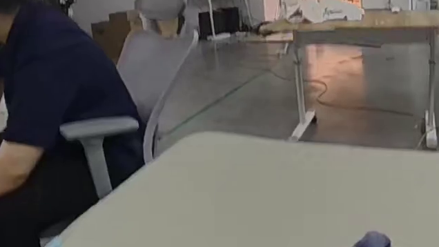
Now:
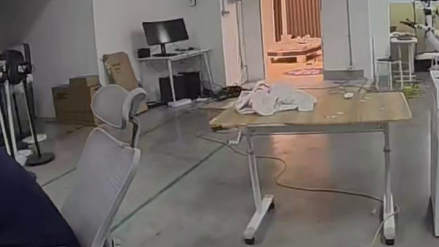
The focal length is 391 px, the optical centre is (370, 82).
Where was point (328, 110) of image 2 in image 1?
[377, 19]
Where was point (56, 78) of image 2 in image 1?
[95, 15]
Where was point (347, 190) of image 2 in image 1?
[388, 108]
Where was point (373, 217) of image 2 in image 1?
[415, 131]
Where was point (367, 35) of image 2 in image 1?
out of view
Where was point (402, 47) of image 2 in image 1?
out of view
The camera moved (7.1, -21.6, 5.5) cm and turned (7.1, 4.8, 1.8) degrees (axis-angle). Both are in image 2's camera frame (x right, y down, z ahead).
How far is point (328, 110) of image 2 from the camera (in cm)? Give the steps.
In image 1: (377, 19)
Lens distortion: small
With the camera's turn undone = (377, 19) rotated by (-7.1, -4.8, -1.8) degrees = (343, 68)
Parallax in y = 68 - 110 = -42 px
Pixels from centre = 68 - 82 = -14 px
Depth = (focal length * move down - pixels from centre * move ahead) / parallax = (391 * (-21.6) - (-14) * 5.5) / (-42) = (-8445.6 - (-77)) / (-42) = -8368.6 / (-42) = 199.3 cm
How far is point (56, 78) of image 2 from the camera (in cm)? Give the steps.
In image 1: (95, 15)
Lens distortion: too large to triangulate
Depth ≈ 444.4 cm
